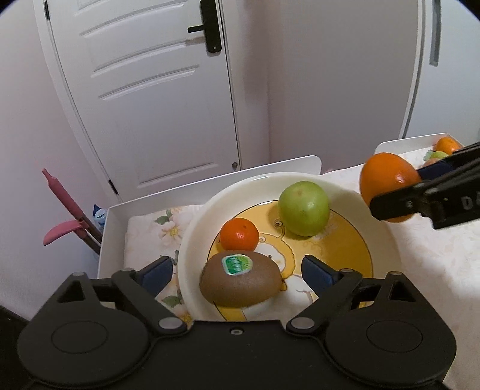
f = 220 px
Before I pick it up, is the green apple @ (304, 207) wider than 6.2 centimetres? no
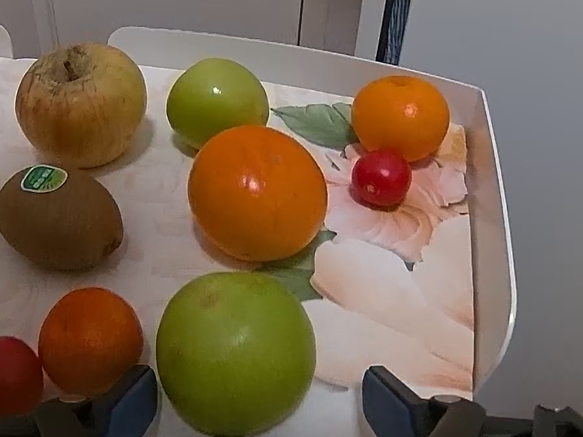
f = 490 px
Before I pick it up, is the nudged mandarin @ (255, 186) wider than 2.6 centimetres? yes
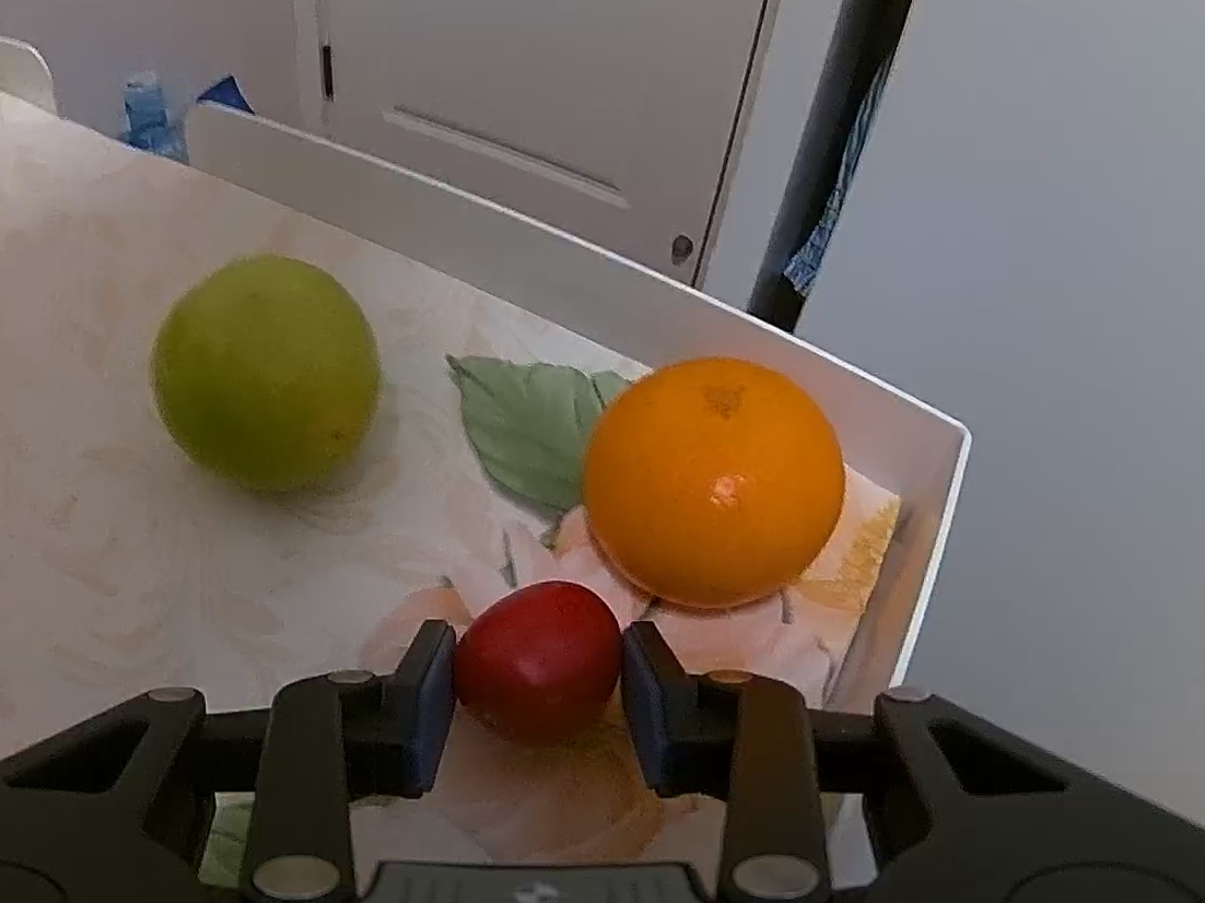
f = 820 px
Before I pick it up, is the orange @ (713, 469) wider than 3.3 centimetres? yes
